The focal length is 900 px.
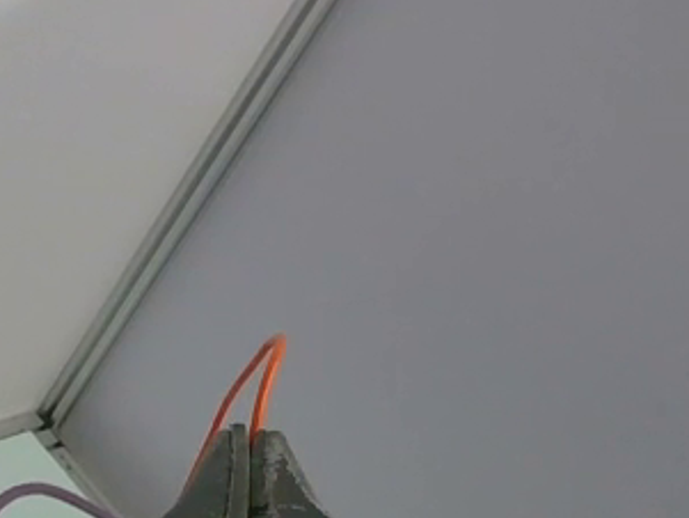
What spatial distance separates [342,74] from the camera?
0.92m

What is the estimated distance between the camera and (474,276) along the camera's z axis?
87.4 cm

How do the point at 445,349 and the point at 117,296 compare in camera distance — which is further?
the point at 117,296

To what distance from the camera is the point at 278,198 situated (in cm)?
95.9

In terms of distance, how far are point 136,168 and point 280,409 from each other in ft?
0.99

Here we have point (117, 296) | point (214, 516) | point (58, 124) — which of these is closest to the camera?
point (214, 516)

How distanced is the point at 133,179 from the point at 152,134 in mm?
56

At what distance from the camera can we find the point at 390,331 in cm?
91.3

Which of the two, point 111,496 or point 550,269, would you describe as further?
point 111,496

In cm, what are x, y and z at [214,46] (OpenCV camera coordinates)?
(-12.6, -20.0, 86.0)

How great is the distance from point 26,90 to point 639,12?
0.52 meters

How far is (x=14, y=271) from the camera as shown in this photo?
84.5 cm

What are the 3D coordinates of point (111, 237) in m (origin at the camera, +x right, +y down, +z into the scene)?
(-0.252, -0.023, 0.948)

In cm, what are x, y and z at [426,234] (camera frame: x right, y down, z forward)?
(7.8, -2.2, 89.2)

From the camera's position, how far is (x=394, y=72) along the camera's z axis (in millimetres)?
900

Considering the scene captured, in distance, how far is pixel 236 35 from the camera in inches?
34.66

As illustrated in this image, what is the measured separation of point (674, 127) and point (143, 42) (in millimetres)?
458

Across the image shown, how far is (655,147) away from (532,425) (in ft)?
0.89

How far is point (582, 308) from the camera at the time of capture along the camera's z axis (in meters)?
0.83

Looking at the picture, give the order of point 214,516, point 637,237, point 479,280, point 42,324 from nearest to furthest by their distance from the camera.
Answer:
point 214,516, point 637,237, point 479,280, point 42,324

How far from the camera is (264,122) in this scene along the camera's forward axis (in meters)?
0.96

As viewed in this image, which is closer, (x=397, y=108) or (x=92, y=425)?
(x=397, y=108)

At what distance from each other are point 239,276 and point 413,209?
0.697 ft
